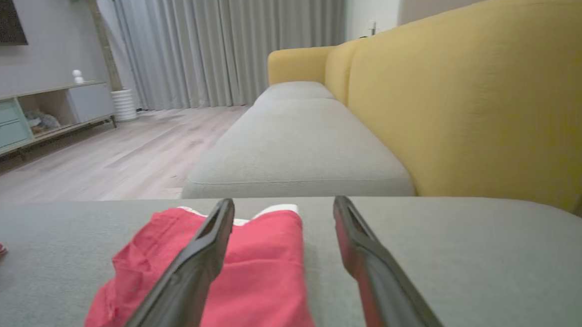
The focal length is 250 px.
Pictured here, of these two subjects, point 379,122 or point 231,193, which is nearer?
point 231,193

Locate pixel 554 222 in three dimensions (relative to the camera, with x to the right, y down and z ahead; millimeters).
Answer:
(364, 80, 332)

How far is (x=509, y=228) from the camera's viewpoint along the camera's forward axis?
1.016ft

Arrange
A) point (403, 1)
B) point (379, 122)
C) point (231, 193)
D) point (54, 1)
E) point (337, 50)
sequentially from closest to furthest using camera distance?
1. point (231, 193)
2. point (379, 122)
3. point (403, 1)
4. point (337, 50)
5. point (54, 1)

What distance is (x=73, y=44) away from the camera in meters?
2.582

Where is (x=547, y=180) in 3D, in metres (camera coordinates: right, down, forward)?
(0.495, 0.032, 0.473)

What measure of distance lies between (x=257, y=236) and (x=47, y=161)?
2.429 meters

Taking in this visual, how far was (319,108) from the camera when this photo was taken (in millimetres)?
1176

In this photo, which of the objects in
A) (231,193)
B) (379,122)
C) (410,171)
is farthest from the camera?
(379,122)

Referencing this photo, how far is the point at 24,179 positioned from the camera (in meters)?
1.491

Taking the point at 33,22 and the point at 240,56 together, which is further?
the point at 240,56

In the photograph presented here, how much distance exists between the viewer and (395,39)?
0.852m

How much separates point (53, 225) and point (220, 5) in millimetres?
3640

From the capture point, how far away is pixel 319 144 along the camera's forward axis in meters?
0.686

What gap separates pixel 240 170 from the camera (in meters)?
0.581

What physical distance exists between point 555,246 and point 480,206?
9.8 centimetres

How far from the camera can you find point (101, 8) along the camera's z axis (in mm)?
3020

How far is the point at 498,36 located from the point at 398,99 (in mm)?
325

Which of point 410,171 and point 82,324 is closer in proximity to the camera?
point 82,324

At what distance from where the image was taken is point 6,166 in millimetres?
1730

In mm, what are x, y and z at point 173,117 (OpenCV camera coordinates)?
(-1465, -566, 3062)

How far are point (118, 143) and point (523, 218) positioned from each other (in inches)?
101.96

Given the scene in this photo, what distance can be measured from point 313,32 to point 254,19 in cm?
78.7
